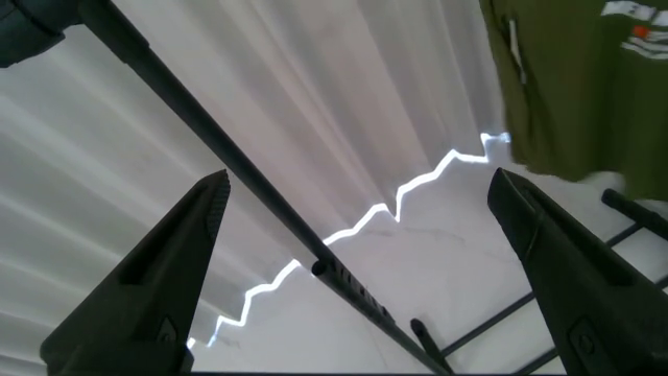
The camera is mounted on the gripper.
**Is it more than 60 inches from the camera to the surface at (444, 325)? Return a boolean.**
False

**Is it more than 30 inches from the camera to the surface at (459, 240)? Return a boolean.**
True

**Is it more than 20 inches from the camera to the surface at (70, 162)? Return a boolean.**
True

